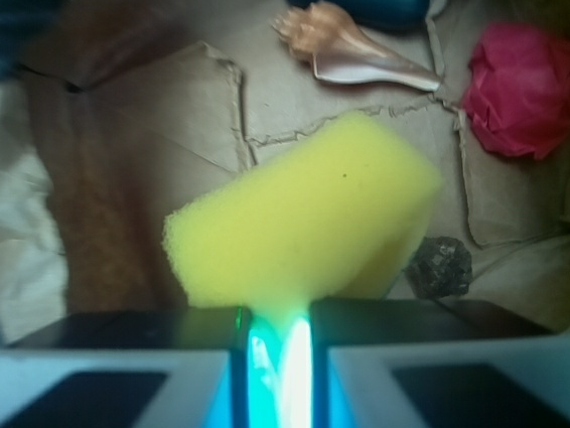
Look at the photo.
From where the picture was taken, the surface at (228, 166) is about 180 mm away.
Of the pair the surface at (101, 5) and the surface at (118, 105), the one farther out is the surface at (118, 105).
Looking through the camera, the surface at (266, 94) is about 175 mm away.
